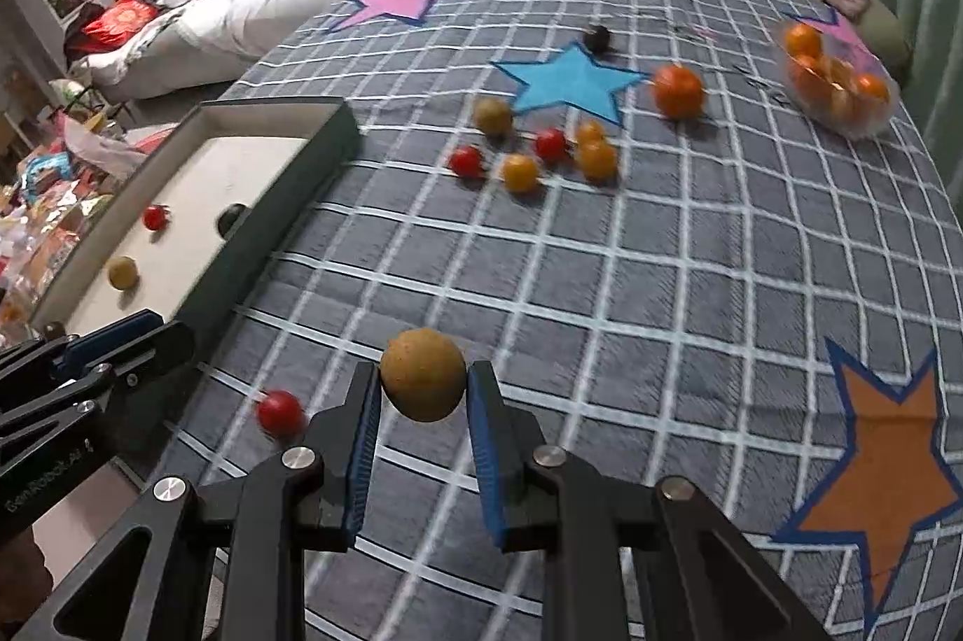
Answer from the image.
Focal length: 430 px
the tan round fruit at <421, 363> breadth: 0.023 m
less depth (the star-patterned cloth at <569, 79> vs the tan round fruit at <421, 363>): the tan round fruit
